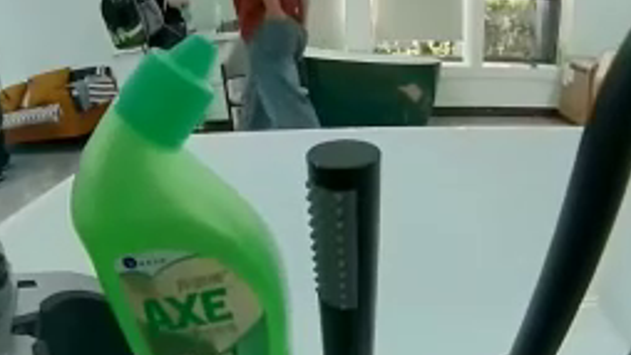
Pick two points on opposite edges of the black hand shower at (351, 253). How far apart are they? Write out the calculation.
True size ≈ 2.5 cm
Edge pixels: (314, 253), (378, 253)
Apparent size = 378 − 314 = 64 px
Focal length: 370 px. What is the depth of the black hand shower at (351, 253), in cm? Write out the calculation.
Depth = focal length × true size / apparent size = 370 × 2.5 / 64 = 14.5 cm
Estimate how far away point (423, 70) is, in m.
2.420
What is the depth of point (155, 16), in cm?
215.6
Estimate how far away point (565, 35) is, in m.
2.718
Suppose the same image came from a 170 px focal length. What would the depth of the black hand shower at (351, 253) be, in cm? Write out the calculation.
Depth = focal length × true size / apparent size = 170 × 2.5 / 64 = 6.6 cm
